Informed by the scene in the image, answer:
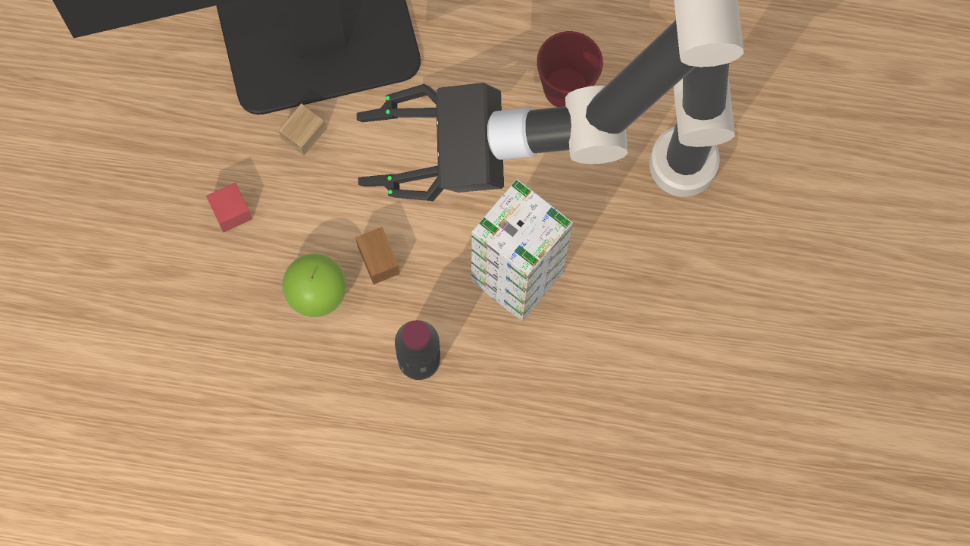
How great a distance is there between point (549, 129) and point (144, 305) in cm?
52.8

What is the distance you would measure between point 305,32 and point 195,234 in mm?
265

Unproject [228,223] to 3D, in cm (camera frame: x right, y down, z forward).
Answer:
(-29.3, -5.7, 204.4)

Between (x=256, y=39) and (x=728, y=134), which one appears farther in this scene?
(x=256, y=39)

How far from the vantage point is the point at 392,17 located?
2.126m

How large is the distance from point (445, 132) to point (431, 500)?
412mm

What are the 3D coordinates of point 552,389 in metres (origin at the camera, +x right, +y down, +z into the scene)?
(0.077, 0.131, 2.024)

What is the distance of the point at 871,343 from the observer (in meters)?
2.041

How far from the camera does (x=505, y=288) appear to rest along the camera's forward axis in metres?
1.964

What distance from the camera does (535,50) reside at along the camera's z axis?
6.981 ft

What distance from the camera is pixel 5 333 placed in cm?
203.4

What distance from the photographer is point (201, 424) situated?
2.010 meters

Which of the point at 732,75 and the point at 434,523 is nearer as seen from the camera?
the point at 434,523

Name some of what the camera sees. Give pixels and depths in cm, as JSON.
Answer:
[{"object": "block", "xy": [302, 129], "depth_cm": 206.6}]

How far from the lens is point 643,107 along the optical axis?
1775 mm

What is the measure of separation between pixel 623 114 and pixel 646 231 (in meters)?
0.307

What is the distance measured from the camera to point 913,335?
2044mm
